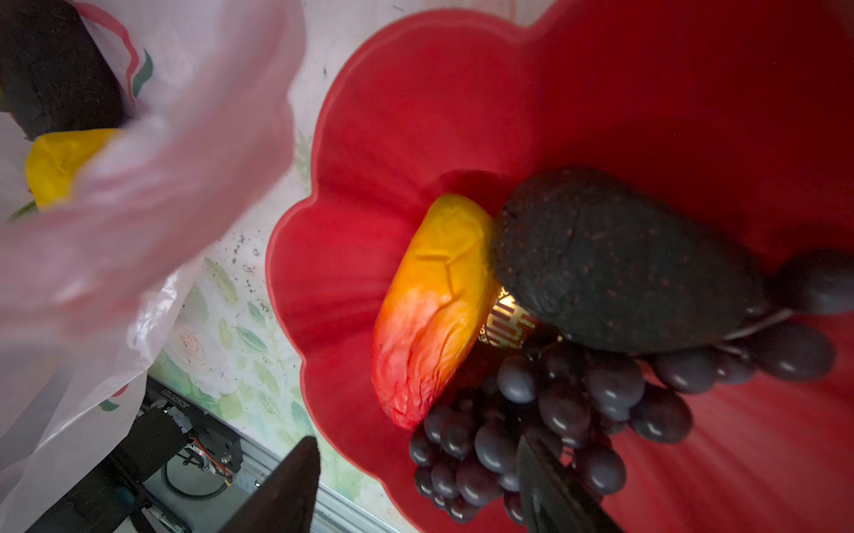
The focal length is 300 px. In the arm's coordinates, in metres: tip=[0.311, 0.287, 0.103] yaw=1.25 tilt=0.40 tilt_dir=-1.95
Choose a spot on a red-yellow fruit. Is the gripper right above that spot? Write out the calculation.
Red-yellow fruit: pixel (434, 314)
Going straight down, the gripper lands at: (460, 360)
Gap right in the picture ≈ -0.012 m
Gap up in the picture ≈ 0.019 m
Picture right, in the arm's axes = (cos(yaw), sin(yaw)) = (cos(1.25), sin(1.25)) = (0.315, 0.949)
Picture up, in the arm's axes = (-sin(yaw), cos(yaw)) = (-0.949, 0.315)
Move = gap right × picture right + gap up × picture up = -0.012 × (0.315, 0.949) + 0.019 × (-0.949, 0.315) = (-0.022, -0.005) m
Goal = tip + move = (0.311, 0.287) + (-0.022, -0.005) = (0.289, 0.282) m
Distance to move = √((-0.022)² + (-0.005)²) = 0.023 m
Lined up (within 0.02 m)? 0.023 ≥ 0.02, so no
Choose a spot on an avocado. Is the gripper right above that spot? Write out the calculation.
Avocado: pixel (614, 264)
Going straight down, the gripper lands at: (460, 360)
Gap right in the picture ≈ 0.045 m
Gap up in the picture ≈ 0.055 m
Picture right, in the arm's axes = (cos(yaw), sin(yaw)) = (cos(1.25), sin(1.25)) = (0.315, 0.949)
Picture up, in the arm's axes = (-sin(yaw), cos(yaw)) = (-0.949, 0.315)
Move = gap right × picture right + gap up × picture up = 0.045 × (0.315, 0.949) + 0.055 × (-0.949, 0.315) = (-0.038, 0.060) m
Goal = tip + move = (0.311, 0.287) + (-0.038, 0.060) = (0.273, 0.347) m
Distance to move = √((-0.038)² + 0.060²) = 0.071 m
Lined up (within 0.02 m)? 0.071 ≥ 0.02, so no
